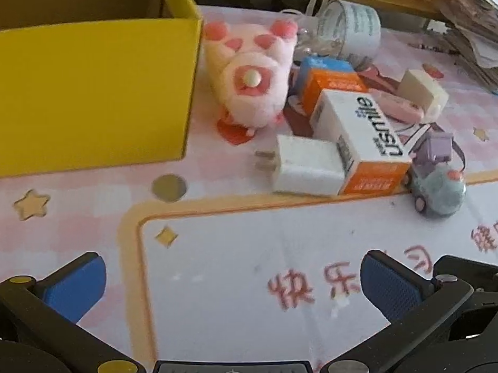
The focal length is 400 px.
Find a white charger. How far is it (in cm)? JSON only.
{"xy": [305, 165], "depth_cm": 28.9}
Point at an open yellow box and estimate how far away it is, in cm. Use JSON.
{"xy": [22, 90], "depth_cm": 21.6}
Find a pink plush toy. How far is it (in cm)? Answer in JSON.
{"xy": [248, 74], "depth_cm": 30.0}
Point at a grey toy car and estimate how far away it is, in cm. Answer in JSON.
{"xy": [439, 179], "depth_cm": 29.8}
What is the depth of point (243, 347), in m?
0.211
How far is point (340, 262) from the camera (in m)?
0.266
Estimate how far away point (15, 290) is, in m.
0.084
